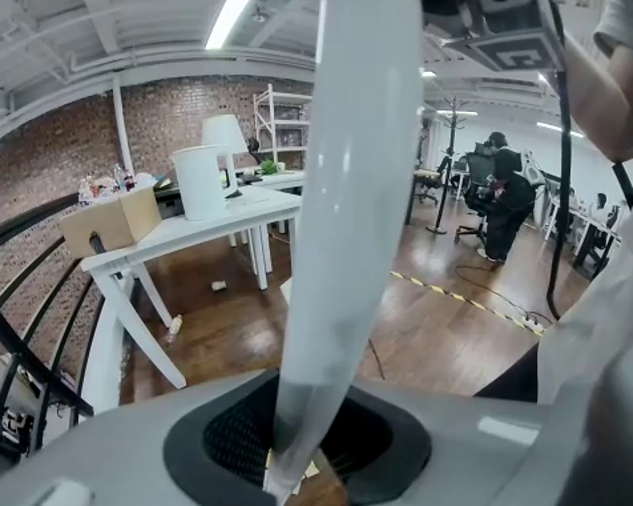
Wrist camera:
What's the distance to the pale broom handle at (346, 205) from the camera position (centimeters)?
Close to 5.5 cm.

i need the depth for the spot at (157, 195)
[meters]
I'd estimate 0.612 m.

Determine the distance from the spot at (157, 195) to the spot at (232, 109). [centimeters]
About 321.8 cm.

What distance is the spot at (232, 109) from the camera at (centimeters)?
283.4 cm.

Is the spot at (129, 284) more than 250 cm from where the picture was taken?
no

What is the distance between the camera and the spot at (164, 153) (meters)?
Depth: 2.407 m.

